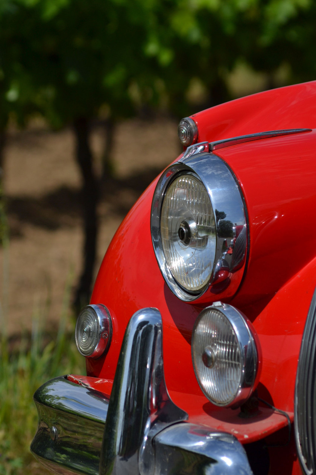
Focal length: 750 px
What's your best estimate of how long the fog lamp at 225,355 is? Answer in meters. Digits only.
0.145

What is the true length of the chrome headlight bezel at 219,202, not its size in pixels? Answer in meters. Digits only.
0.226

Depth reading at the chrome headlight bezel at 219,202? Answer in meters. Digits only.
1.075

